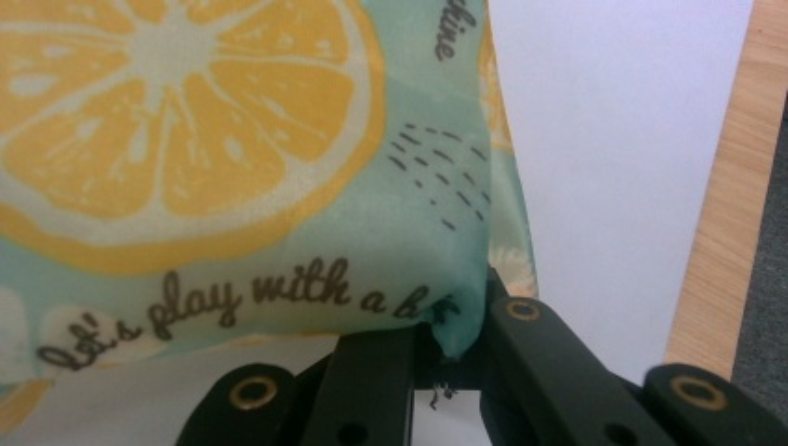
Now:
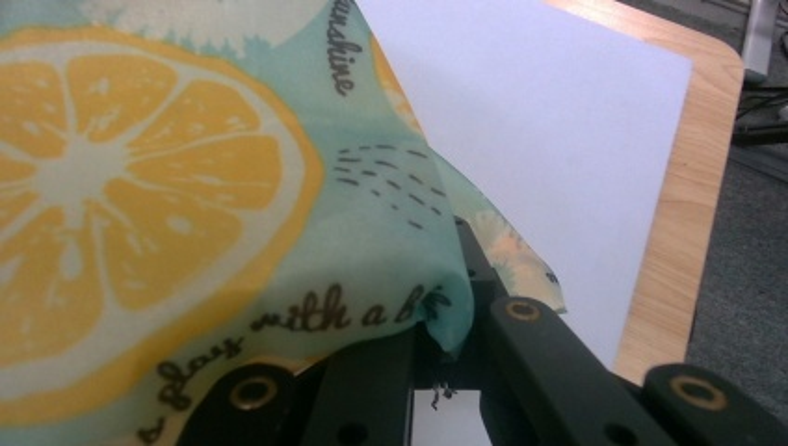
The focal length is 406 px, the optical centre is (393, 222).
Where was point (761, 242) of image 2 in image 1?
out of view
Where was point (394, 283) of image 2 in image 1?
moved
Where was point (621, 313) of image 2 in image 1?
[710, 144]
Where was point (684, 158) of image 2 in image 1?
[760, 26]
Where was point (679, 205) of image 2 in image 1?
[756, 65]
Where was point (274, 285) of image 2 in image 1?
moved
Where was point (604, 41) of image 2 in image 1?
out of view
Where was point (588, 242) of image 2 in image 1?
[675, 86]
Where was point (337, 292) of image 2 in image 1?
moved
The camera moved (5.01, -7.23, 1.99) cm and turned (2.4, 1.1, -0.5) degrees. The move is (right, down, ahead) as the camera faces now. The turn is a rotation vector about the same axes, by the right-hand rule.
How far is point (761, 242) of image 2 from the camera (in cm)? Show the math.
In image 1: out of view, so can't triangulate
Estimated depth: about 94.9 cm
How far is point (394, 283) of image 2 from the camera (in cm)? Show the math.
In image 1: it moved, so can't triangulate
Estimated depth: about 6.7 cm
